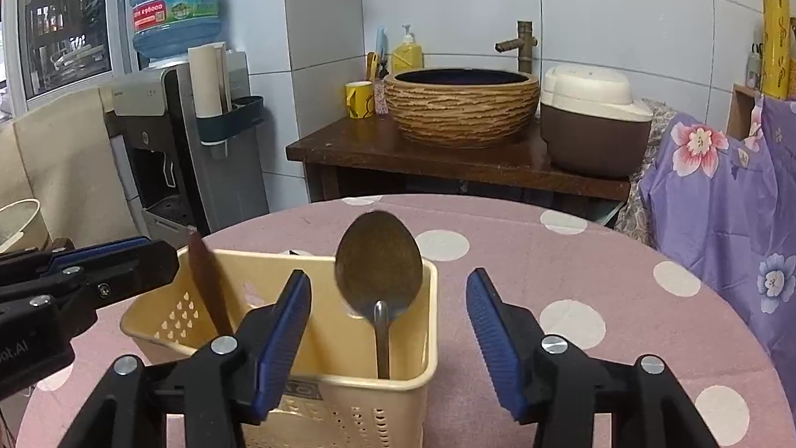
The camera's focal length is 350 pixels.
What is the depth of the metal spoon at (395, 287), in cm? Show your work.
Real size ≈ 3.6 cm
Edge pixels: (351, 307), (422, 275)
Size in pixels = √((422 − 351)² + (307 − 275)²) = 78 px
Depth = focal length × real size ÷ size in pixels = 350 × 3.6 ÷ 78 = 16.2 cm
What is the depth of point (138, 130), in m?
0.77
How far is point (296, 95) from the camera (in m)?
0.89
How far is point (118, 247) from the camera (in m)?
0.11
